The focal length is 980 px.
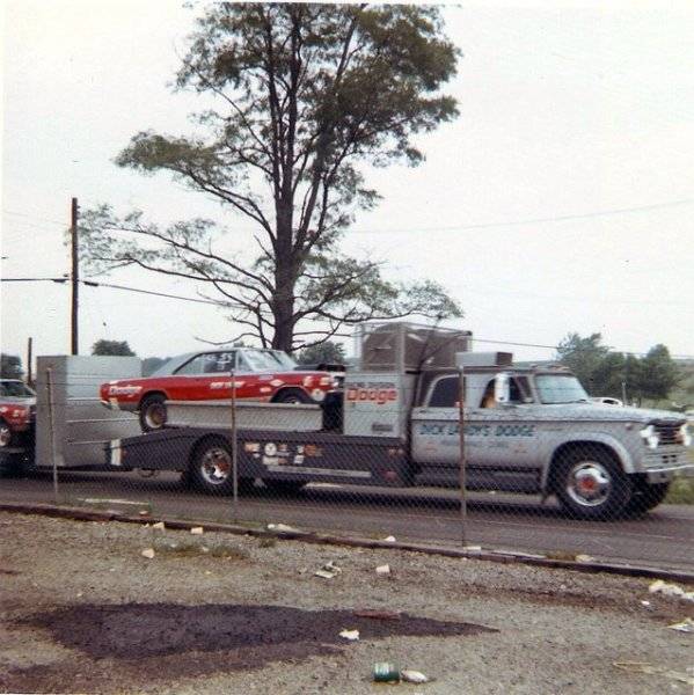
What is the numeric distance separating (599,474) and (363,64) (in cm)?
1755

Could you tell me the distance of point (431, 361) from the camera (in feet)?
47.2

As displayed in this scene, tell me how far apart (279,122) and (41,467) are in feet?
45.4

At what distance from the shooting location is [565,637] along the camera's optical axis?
658 centimetres

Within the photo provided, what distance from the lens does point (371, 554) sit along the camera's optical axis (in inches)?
367

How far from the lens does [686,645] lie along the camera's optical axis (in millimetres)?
6438

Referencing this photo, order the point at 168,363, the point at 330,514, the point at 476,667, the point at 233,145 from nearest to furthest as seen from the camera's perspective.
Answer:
the point at 476,667, the point at 330,514, the point at 168,363, the point at 233,145

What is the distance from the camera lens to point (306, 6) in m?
25.8

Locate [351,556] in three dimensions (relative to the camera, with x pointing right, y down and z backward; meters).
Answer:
(0.04, 1.96, -9.21)

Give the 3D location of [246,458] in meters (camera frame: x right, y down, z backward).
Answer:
(-1.51, 1.66, -14.73)

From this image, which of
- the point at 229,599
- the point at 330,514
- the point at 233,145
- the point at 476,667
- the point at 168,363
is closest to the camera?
the point at 476,667

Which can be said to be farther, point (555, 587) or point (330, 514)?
point (330, 514)

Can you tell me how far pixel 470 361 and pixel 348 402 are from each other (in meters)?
1.84

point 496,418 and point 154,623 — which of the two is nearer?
point 154,623

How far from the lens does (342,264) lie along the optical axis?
27.8m

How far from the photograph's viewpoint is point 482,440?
13070 mm

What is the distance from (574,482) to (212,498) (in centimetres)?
540

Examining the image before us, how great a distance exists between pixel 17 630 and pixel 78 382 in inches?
439

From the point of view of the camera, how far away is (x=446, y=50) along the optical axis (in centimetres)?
2555

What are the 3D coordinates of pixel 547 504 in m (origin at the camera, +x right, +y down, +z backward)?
(2.78, 2.18, -13.59)

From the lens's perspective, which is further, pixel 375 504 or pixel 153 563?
pixel 375 504

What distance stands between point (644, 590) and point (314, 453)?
6.84 metres

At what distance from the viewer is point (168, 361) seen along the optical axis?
16953 millimetres
